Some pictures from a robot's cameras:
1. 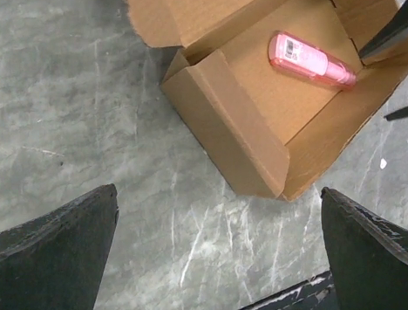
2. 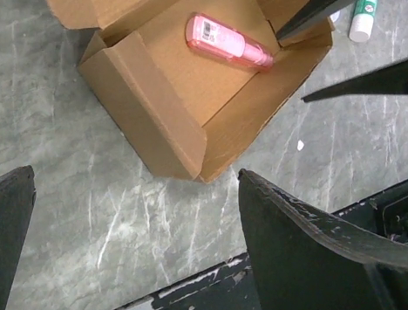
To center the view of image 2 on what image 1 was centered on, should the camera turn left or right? Left
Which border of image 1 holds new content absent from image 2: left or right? Left
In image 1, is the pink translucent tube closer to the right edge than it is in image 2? Yes
